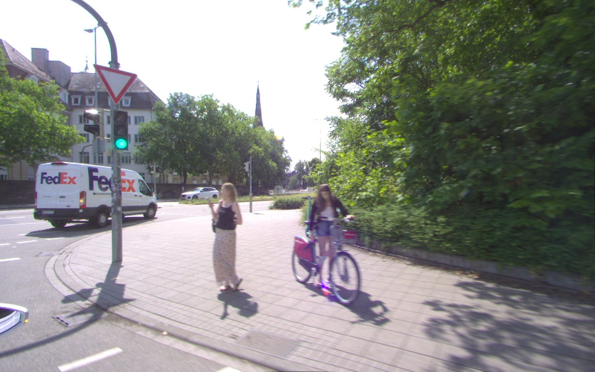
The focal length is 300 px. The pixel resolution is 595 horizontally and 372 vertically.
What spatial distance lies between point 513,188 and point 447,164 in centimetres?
139

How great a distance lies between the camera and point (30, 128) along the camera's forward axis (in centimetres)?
2791

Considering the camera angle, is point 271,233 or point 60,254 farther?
point 271,233

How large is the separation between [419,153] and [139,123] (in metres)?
58.3

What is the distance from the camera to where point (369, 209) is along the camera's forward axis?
761 centimetres

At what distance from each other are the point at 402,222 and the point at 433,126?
211 centimetres

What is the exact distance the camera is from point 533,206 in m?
4.59

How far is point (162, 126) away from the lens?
46.7 m

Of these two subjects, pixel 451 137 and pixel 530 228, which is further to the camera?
pixel 451 137

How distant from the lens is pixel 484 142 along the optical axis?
562 cm

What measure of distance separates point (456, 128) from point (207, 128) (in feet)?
154

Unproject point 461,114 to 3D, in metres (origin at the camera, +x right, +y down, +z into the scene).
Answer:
(3.36, -1.52, 6.22)

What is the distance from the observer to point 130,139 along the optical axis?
21.6 feet

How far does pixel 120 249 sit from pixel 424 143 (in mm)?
6784

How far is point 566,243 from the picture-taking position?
434 centimetres

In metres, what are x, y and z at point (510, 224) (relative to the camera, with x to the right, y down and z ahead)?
(3.30, 0.49, 4.73)

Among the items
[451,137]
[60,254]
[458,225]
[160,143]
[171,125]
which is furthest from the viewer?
[171,125]

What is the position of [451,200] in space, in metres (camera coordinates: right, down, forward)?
(2.76, 0.15, 5.47)

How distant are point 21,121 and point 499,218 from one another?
34.1 metres

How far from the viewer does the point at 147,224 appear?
13.7m

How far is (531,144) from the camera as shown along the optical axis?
524 centimetres

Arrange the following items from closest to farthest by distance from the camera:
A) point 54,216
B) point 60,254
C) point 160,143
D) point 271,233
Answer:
point 60,254
point 271,233
point 54,216
point 160,143

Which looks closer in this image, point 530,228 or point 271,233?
point 530,228
